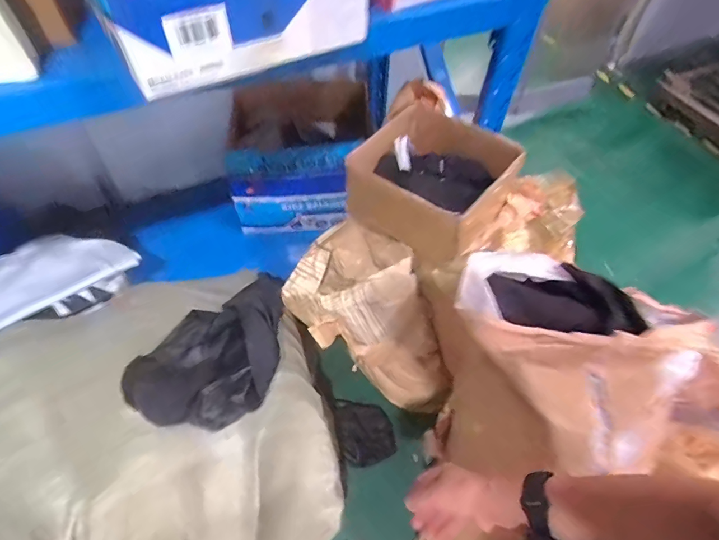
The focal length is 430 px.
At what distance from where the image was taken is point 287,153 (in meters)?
1.183

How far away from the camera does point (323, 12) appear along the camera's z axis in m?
0.599

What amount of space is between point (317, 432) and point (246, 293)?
1.112ft

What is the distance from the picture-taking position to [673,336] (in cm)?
55.3

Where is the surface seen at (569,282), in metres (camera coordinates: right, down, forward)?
(0.385, 0.022, 0.783)

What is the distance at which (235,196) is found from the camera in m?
1.278

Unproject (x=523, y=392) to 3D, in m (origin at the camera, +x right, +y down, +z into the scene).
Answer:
(0.232, 0.172, 0.602)

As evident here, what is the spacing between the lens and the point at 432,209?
0.839 metres

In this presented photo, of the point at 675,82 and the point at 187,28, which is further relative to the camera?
the point at 675,82

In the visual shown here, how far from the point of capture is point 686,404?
2.907ft

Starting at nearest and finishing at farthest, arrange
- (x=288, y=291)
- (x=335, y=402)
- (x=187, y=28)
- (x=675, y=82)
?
1. (x=187, y=28)
2. (x=288, y=291)
3. (x=335, y=402)
4. (x=675, y=82)

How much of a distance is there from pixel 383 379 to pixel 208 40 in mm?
919

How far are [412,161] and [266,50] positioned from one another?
472 mm

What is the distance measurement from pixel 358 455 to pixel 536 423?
0.674 m

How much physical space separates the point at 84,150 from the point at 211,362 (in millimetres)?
918

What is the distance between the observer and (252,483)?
31.74 inches

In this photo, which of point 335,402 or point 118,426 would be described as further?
point 335,402

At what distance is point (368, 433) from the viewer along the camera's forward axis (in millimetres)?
1165

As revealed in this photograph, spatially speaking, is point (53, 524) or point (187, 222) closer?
point (53, 524)

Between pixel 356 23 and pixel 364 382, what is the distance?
3.016ft

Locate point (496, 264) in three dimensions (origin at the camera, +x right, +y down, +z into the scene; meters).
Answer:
(0.274, -0.012, 0.854)

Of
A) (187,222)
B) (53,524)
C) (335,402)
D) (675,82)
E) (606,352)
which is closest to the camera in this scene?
(606,352)

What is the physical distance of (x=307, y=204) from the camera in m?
1.339
